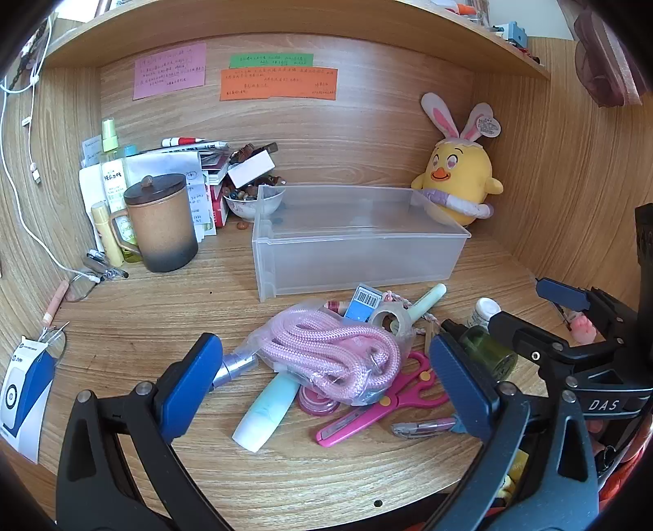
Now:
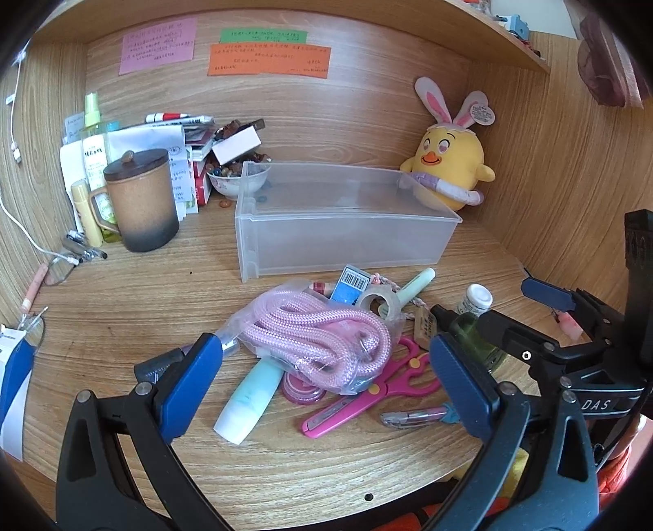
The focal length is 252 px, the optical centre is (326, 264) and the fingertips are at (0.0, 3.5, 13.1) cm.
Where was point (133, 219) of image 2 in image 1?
[153, 242]
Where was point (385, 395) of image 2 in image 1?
[395, 406]
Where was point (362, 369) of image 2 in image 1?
[372, 382]
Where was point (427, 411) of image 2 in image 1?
[436, 421]
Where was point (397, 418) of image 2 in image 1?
[407, 428]
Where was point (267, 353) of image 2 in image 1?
[284, 367]
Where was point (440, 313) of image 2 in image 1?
[451, 327]
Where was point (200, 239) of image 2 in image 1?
[219, 260]
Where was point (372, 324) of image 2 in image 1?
[382, 339]
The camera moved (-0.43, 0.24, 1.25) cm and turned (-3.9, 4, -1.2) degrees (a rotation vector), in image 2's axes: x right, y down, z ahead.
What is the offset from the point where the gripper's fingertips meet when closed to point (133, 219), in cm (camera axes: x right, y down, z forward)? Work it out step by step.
Same point in image 1: (153, 242)
Lens distortion: too large to triangulate
Depth by eye ~ 22.9 cm
Right of the camera ~ -22.9 cm
Down from the camera ~ -5.3 cm
Offset = (right, down, depth) - fingertips = (-22.9, -5.3, 22.9) - (0.0, 3.5, 13.1) = (-22.9, -8.8, 9.8) cm
Would closing now pinch that exact spot? no
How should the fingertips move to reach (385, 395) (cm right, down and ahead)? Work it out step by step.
Same point in image 1: (395, 406)
Lens distortion: too large to triangulate
Depth by eye ~ 16.9 cm
Right of the camera ~ 4.4 cm
Down from the camera ~ 9.9 cm
Offset = (right, down, depth) - fingertips = (4.4, 9.9, 16.9) - (0.0, 3.5, 13.1) = (4.4, 6.4, 3.8) cm
Would closing now pinch that exact spot? no
